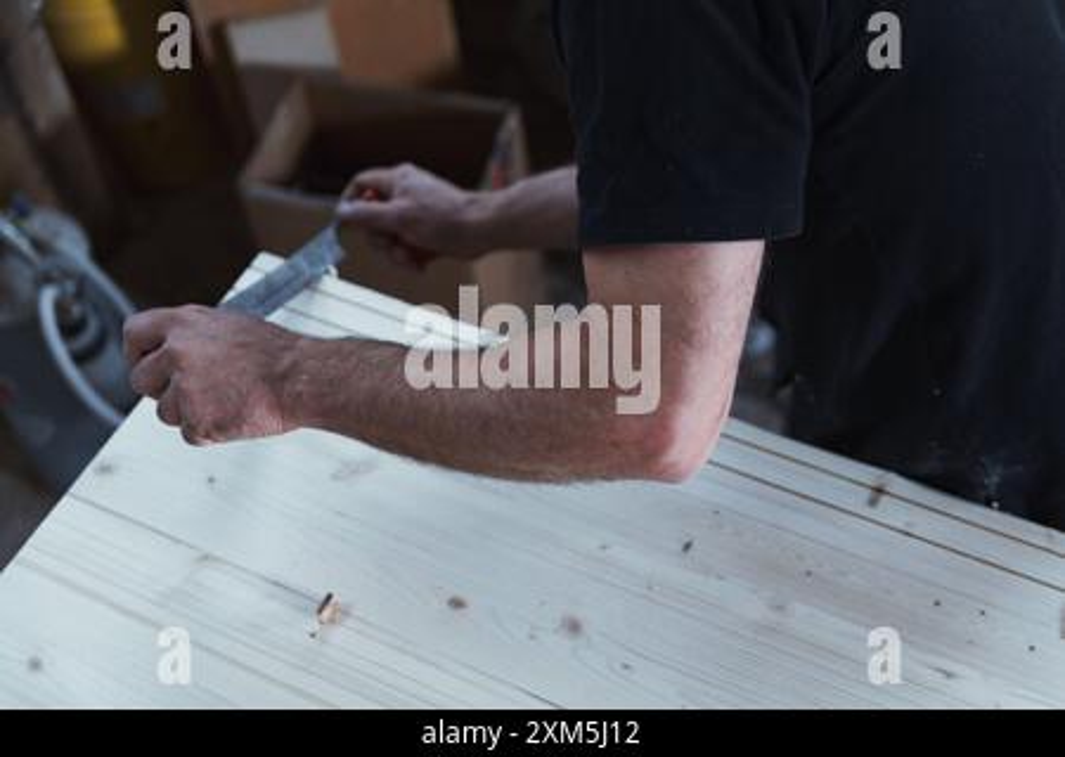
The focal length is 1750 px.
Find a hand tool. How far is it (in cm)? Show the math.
Location: (289, 277)
Edge pixels: (228, 311), (339, 242)
Span in the image = √((339 − 228)² + (311 − 242)²) = 131 px
True span ≈ 11.0 cm
Distance from the camera = focal length × true span / span in the image = 1750 × 11.0 / 131 = 146.9 cm
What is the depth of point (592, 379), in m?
1.18
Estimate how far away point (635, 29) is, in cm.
107.5
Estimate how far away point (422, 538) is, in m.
1.35
